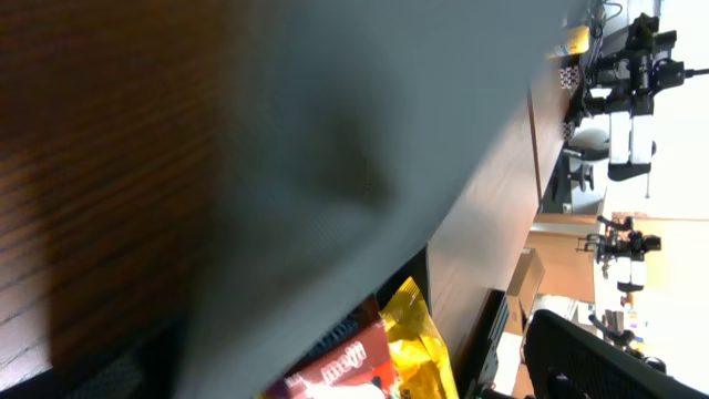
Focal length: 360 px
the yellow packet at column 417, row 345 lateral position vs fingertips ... right by 0.037 m
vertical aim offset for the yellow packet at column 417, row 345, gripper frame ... down by 0.105 m
